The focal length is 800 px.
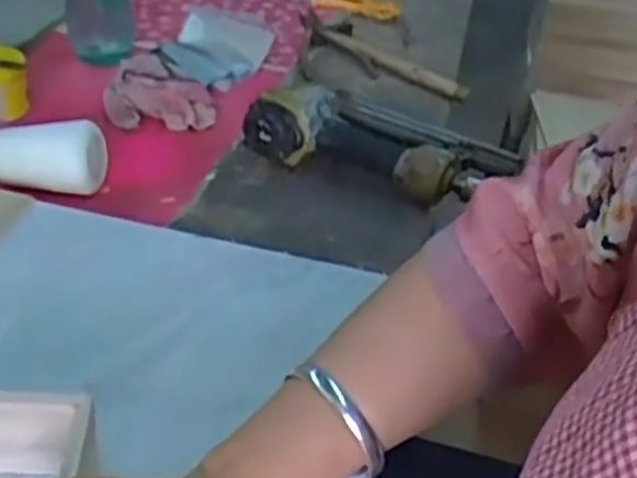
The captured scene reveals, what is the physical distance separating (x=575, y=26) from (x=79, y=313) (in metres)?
0.680

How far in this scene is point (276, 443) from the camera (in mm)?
360

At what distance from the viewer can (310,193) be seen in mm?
729

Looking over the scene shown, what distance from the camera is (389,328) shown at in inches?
15.05

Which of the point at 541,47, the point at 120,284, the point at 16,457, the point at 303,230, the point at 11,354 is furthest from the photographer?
the point at 541,47

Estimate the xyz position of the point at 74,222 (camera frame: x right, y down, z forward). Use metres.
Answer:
(-0.199, -0.014, 0.641)

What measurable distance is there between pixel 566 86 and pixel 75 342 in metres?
0.687

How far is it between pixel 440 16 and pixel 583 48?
263mm

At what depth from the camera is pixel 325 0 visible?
45.76 inches

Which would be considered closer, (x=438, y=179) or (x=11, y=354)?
(x=11, y=354)

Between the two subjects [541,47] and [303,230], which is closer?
[303,230]

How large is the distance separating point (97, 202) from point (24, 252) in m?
0.129

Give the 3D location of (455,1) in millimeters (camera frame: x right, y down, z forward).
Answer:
(207, -360, 1228)

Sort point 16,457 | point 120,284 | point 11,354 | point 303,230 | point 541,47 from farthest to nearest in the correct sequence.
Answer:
point 541,47
point 303,230
point 120,284
point 11,354
point 16,457

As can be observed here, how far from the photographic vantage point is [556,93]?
0.976m

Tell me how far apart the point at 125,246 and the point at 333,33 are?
54.8 cm

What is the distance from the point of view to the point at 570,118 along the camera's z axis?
0.982 m

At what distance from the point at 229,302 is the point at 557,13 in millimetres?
579

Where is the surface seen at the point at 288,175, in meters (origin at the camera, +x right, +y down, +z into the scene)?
(-0.029, -0.061, 0.770)

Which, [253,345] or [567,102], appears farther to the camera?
[567,102]

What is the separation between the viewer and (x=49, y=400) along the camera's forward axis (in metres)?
0.414

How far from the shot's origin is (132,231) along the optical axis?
0.649m

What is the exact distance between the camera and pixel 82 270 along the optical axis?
0.584 meters
